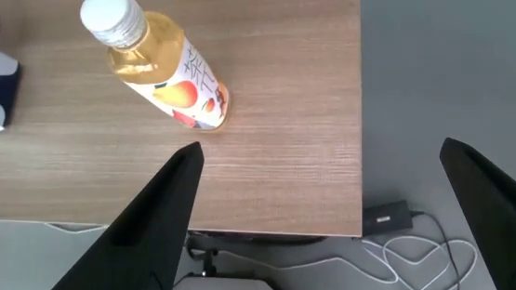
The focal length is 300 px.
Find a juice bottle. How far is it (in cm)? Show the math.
Position in the image: (155, 60)
Endpoints: (130, 87), (182, 30)
Span in pixels = √((182 - 130)² + (87 - 30)²) = 77 px
Actual span ≈ 6.9 cm
Distance = focal length · actual span / span in pixels = 300 · 6.9 / 77 = 26.9 cm
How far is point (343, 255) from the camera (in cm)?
100.5
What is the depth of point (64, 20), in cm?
47.8
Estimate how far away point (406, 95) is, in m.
1.120
